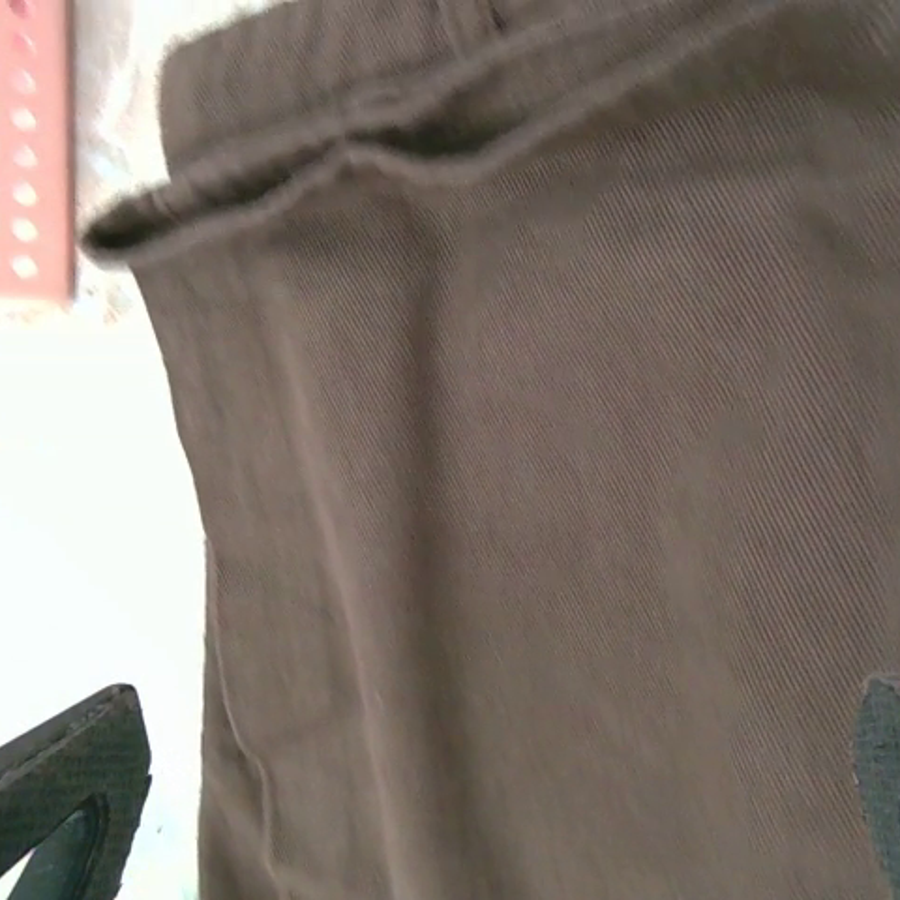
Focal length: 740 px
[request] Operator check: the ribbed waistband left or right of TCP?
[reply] left
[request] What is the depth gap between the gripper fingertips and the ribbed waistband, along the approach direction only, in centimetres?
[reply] 17.3 cm
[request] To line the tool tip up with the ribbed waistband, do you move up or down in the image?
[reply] up
